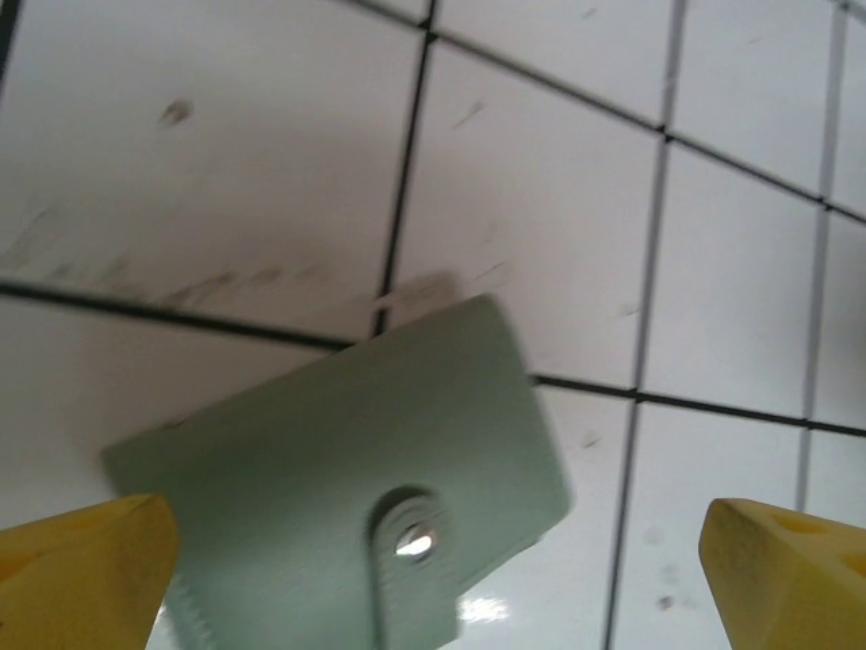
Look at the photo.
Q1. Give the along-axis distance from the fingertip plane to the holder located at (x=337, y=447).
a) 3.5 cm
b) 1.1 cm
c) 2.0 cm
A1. a

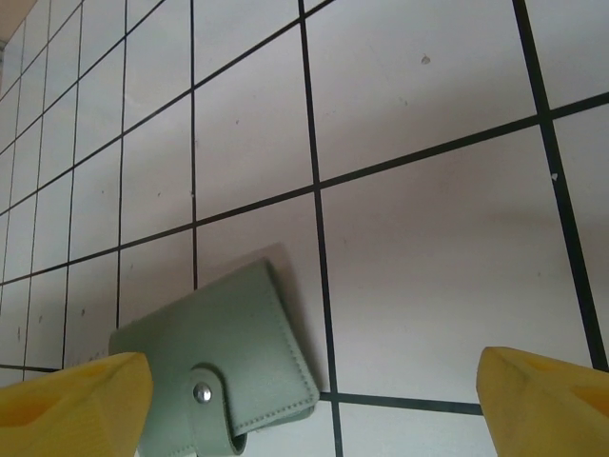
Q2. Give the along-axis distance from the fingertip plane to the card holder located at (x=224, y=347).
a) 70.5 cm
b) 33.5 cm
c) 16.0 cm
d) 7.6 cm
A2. d

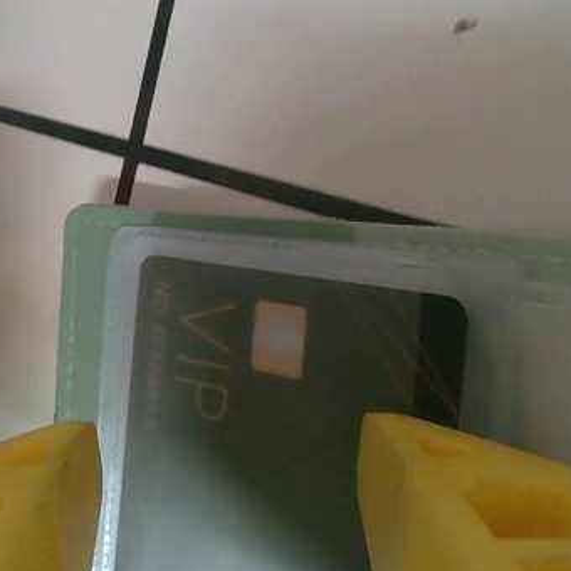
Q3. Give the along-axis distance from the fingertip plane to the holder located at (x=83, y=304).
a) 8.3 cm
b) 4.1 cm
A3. b

